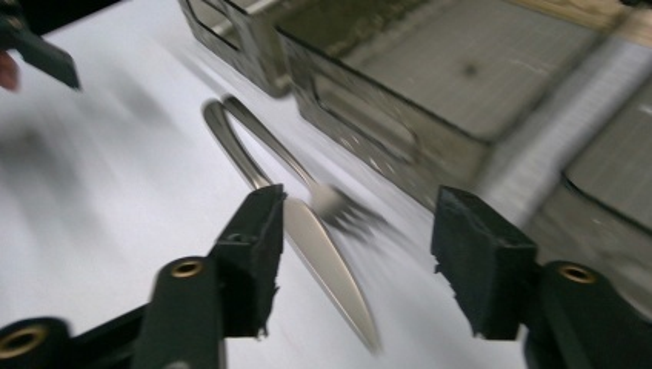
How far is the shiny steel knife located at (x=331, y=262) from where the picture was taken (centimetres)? approx. 19.7 cm
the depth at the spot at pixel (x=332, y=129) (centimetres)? approx. 23.6 cm
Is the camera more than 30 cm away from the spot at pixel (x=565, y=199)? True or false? false
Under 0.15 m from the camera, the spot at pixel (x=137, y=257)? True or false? false
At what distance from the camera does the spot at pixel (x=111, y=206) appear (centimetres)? approx. 24.3 cm
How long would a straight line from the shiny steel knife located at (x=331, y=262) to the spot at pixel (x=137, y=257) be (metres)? approx. 0.128 m
